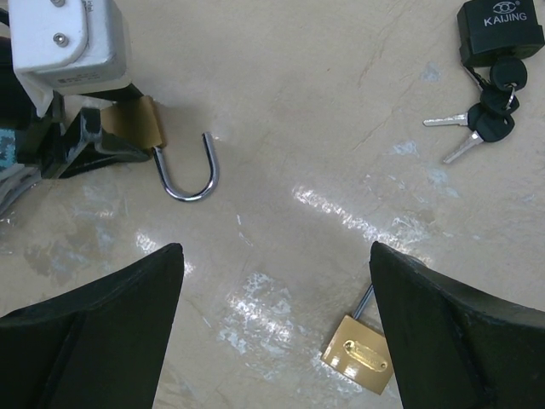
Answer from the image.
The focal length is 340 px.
<question>How far is it from the fingertips to the black padlock @ (498, 34)? Reply in plain English.</question>
<answer>I'd put it at 25.9cm.</answer>
